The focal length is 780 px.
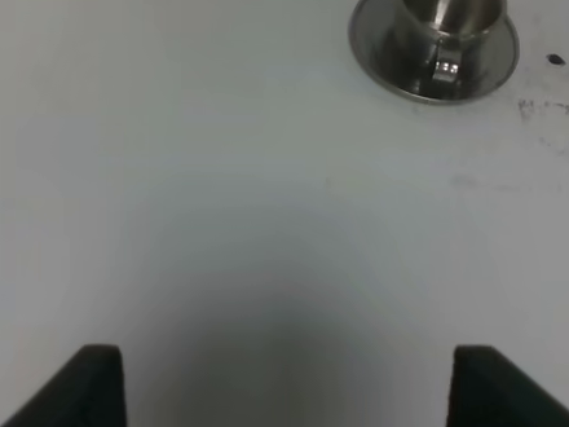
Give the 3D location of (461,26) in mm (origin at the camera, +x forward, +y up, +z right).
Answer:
(459, 110, 103)

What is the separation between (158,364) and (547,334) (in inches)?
7.41

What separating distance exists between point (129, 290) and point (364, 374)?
0.12m

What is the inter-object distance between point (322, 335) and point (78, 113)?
0.607 ft

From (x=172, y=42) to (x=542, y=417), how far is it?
0.41 m

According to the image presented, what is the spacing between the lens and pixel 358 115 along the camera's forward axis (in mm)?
454

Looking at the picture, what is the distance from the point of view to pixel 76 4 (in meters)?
0.48

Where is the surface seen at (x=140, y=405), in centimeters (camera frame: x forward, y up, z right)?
(11.2, -2.7, -2.0)

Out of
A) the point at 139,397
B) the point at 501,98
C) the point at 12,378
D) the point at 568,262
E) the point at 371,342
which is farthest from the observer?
the point at 501,98

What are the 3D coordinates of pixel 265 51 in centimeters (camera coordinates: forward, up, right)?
(47.6, 9.9, -1.1)

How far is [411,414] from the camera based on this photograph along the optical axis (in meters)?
0.36

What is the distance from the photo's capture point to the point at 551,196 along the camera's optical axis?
436mm

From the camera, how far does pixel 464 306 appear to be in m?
0.39

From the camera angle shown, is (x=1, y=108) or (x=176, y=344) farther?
(x=1, y=108)

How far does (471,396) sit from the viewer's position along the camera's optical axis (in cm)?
10.2

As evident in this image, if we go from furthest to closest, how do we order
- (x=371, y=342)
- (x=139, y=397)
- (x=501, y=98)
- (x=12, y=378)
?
(x=501, y=98) → (x=371, y=342) → (x=12, y=378) → (x=139, y=397)

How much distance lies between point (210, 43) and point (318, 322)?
19.2 cm

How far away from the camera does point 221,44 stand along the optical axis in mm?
475

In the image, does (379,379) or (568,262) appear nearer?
(379,379)

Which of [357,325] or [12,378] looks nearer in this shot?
[12,378]

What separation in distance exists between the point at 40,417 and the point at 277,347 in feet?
0.92

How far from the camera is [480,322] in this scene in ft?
1.28

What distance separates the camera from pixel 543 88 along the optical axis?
0.48 metres
